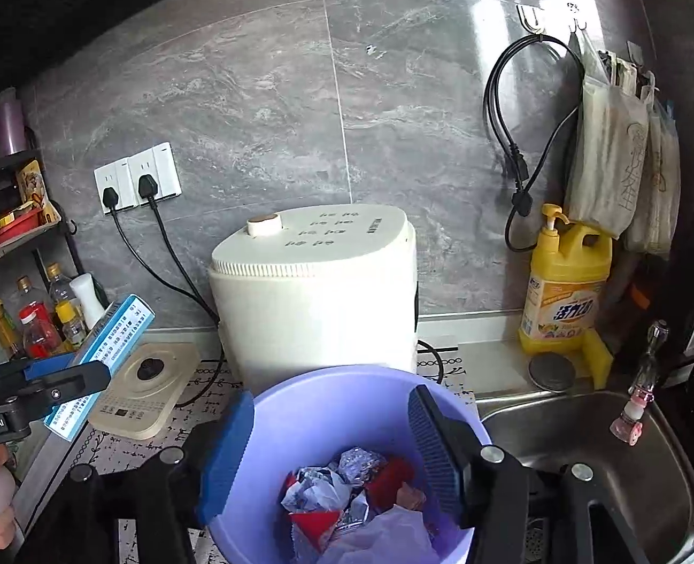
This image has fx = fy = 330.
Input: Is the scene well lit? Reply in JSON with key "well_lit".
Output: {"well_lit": true}
Input: Please report the distance between the lens and pixel <120, 138>. (in meters)
Output: approx. 0.414 m
Input: distance from pixel <269, 246> to the round knob near <264, 226>, in meters?
Output: approx. 0.049 m
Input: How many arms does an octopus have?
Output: Eight arms
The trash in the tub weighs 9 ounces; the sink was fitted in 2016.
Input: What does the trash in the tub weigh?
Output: The trash in the tub weighs 9 ounces.
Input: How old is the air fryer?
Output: The photo can't show how old it is.
Input: Could you estimate how far pixel <269, 246> is from the camera, in meters?
Output: approx. 0.298 m
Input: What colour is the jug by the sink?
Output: The jug is yellow.
Input: closest to cam between the round knob near <264, 226> and pixel <584, 265>?
Output: the round knob near <264, 226>
